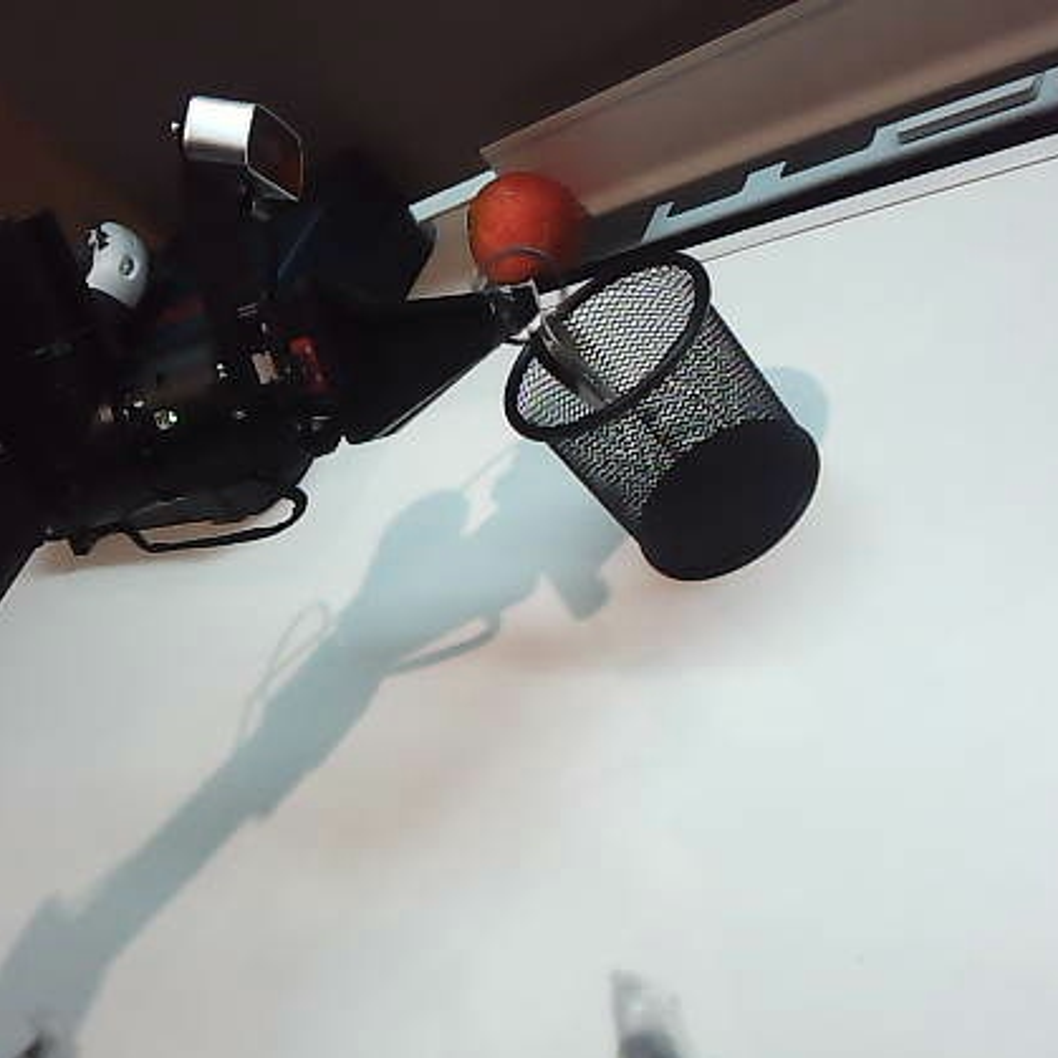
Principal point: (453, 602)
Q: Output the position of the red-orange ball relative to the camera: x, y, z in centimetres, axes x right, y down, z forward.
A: (4.1, -23.7, 70.2)
